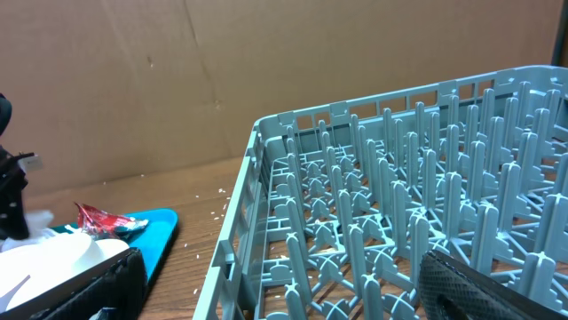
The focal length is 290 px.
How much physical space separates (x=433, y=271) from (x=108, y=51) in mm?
639

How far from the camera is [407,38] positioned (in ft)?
1.751

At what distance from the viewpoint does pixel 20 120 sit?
61.1 centimetres

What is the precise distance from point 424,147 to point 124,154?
0.613 metres

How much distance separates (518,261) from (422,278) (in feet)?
0.835

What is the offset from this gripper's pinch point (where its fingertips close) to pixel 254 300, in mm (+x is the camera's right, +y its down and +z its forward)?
(-25, 97, 173)

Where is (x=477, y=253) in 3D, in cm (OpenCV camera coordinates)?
(17.2, 8.3, 25.0)

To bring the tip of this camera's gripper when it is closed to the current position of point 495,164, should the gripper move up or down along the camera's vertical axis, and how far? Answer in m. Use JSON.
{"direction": "up", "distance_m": 0.027}

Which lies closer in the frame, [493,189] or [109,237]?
[493,189]

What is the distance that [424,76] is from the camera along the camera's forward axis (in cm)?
56.4

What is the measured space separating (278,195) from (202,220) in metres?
0.125

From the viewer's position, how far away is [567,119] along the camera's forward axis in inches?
15.74

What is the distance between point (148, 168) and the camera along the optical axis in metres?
0.662

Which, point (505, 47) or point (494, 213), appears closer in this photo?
point (494, 213)

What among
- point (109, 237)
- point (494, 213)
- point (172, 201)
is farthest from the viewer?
point (172, 201)

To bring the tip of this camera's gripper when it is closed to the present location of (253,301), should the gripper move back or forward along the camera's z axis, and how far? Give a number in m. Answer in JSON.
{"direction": "forward", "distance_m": 0.172}

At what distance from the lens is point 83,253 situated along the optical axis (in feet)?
0.958

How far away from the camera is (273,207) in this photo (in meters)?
0.441

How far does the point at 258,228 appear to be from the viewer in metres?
0.343

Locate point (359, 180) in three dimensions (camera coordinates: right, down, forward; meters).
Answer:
(0.122, 0.034, 0.447)

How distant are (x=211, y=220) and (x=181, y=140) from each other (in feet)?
0.833

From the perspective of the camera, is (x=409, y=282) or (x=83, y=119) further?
(x=83, y=119)

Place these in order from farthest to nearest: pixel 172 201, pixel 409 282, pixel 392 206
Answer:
pixel 172 201 > pixel 392 206 > pixel 409 282

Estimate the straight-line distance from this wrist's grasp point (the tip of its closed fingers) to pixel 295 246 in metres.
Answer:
0.154

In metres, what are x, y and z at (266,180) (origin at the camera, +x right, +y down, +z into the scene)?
(-0.024, 0.036, 0.469)

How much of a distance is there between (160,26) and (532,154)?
598 millimetres

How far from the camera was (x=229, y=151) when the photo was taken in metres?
0.640
